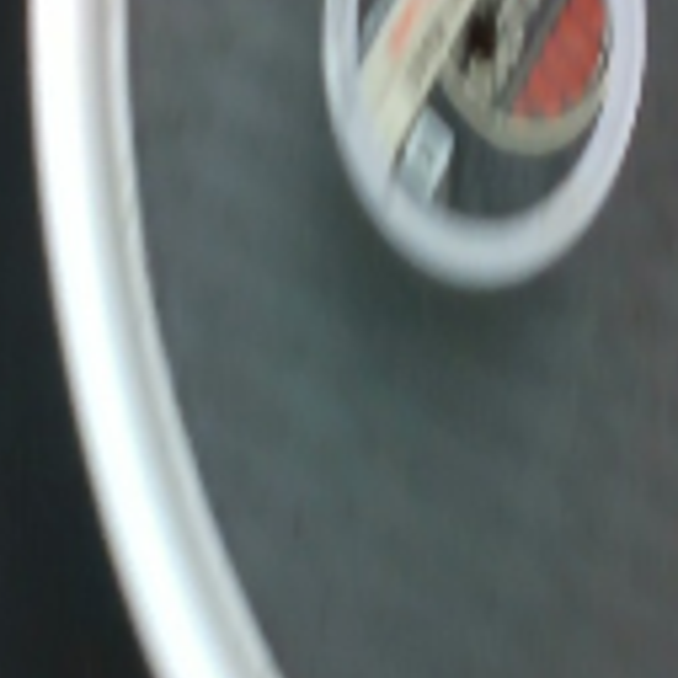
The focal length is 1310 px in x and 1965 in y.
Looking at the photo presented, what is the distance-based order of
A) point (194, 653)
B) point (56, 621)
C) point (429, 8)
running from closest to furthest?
1. point (429, 8)
2. point (194, 653)
3. point (56, 621)

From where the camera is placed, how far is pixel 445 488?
9.81 inches

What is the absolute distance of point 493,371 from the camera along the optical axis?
25.0 cm

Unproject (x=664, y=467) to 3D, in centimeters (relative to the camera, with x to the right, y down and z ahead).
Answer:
(6.2, 1.6, 25.1)

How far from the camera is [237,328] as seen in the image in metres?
0.248

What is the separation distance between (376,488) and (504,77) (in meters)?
0.063

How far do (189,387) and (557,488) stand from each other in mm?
71

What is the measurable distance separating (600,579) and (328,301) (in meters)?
0.063

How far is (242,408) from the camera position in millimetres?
247

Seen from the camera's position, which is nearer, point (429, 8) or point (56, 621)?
point (429, 8)

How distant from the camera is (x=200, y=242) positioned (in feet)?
0.814

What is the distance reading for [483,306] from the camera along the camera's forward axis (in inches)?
9.87

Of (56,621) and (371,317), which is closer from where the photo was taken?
(371,317)

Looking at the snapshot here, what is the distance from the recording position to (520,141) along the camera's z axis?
0.699 feet

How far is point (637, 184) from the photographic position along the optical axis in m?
0.253

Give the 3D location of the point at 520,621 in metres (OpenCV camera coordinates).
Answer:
(0.035, 0.036, 0.249)

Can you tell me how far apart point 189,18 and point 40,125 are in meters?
0.031

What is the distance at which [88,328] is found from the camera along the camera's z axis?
0.241 metres

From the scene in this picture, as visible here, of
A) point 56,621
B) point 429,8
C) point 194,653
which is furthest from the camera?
point 56,621

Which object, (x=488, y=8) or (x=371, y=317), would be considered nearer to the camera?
(x=488, y=8)

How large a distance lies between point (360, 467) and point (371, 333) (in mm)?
17

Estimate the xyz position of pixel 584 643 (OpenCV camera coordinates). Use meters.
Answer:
(0.047, 0.039, 0.249)
